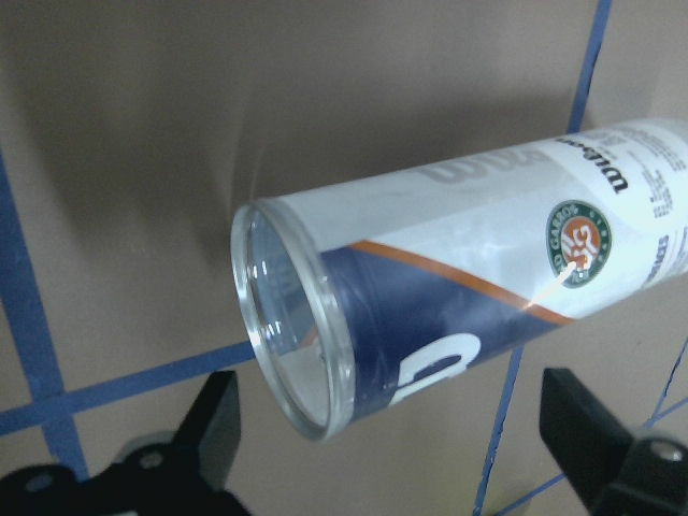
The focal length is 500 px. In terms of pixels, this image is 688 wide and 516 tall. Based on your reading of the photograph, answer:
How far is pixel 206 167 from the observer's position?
159mm

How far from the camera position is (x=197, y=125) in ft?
0.498

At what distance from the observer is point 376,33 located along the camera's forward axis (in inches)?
6.64

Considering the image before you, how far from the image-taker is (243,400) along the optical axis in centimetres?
20.9

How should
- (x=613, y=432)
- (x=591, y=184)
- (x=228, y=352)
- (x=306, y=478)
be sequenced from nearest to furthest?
(x=613, y=432)
(x=591, y=184)
(x=228, y=352)
(x=306, y=478)

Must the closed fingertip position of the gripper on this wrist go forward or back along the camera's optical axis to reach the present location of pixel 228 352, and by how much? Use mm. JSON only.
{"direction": "forward", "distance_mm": 35}

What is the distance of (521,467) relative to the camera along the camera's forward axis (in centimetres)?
38.3

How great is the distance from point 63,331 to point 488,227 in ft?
0.440

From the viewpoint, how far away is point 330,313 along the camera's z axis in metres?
0.119

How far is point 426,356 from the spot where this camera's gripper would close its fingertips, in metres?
0.027

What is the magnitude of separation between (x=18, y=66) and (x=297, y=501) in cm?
22.5

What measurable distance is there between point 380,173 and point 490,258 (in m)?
0.069

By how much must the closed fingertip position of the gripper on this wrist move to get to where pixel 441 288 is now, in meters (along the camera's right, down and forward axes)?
(0.012, -0.030, -0.026)

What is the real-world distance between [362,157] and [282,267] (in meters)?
0.052

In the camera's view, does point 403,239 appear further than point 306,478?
No

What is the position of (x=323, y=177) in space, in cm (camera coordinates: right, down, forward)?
(-1.1, -2.8, 18.2)

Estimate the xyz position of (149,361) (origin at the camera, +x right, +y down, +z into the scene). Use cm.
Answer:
(-7.2, 3.7, 17.8)

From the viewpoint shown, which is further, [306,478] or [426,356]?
[306,478]

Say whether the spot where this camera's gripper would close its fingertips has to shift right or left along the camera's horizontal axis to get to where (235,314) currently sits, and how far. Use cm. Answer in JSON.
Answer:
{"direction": "left", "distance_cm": 5.5}

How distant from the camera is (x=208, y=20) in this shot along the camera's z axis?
0.141 meters

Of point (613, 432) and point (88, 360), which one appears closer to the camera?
point (613, 432)

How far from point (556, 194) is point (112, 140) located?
0.132 metres

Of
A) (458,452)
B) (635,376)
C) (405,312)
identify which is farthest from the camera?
(635,376)

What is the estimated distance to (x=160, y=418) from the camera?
0.191 m

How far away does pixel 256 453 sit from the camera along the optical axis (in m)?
0.226

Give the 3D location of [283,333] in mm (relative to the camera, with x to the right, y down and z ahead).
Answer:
(-24, 27, 175)

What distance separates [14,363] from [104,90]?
88 millimetres
